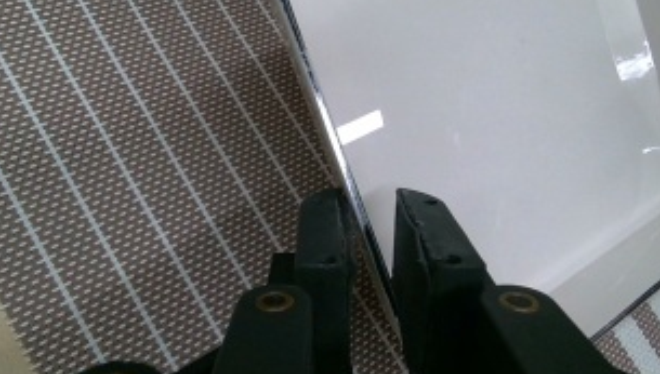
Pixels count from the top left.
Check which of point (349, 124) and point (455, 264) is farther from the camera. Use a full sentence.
In this photo, of point (349, 124) and point (455, 264), the more distant one is point (349, 124).
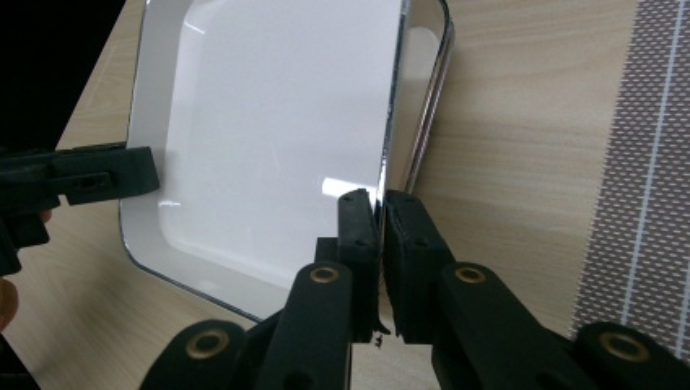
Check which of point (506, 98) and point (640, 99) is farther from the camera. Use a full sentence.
In this photo, of point (506, 98) and point (640, 99), the more distant one is point (506, 98).
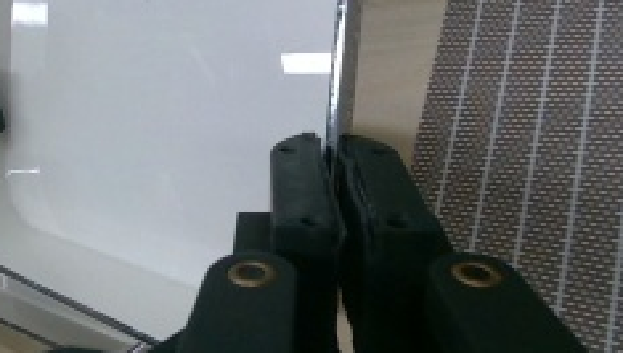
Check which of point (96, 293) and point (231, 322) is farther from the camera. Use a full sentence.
In this photo, of point (96, 293) and point (231, 322), the more distant one is point (96, 293).
